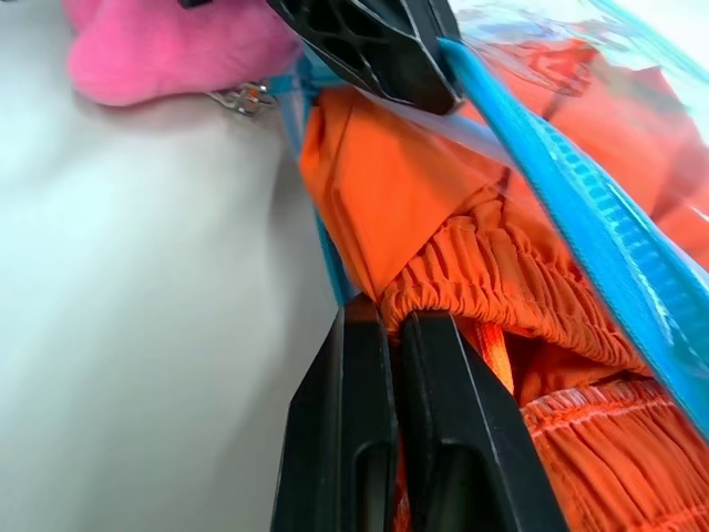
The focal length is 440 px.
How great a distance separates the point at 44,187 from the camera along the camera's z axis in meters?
0.155

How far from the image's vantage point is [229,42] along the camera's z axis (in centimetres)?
14.8

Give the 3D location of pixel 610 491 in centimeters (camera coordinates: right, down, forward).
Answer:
(4.9, 4.2, 8.0)

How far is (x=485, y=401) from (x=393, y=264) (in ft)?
0.114

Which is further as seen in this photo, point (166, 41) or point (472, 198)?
point (166, 41)

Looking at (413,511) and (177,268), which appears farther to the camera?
(177,268)

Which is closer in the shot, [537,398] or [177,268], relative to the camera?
[537,398]

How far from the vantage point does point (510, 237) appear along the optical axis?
10.2cm

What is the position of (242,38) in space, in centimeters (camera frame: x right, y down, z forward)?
(-3.6, -7.7, 14.7)

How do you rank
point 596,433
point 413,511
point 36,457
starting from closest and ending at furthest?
point 413,511 < point 596,433 < point 36,457

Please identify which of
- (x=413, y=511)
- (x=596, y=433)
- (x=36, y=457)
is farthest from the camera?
(x=36, y=457)

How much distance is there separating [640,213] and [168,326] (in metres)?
0.135

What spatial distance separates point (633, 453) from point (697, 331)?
0.032 meters

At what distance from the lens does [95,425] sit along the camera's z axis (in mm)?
127

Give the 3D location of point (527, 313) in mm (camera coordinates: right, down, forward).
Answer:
(36, 10, 88)

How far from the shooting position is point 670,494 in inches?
3.25

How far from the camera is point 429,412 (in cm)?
6.0

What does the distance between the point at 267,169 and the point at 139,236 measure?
0.180 feet

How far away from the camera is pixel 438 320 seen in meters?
0.076

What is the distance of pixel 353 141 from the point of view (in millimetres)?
104

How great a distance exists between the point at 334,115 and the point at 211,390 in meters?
0.091

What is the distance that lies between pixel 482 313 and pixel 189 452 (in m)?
0.096

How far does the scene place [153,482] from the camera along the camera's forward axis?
0.123 m
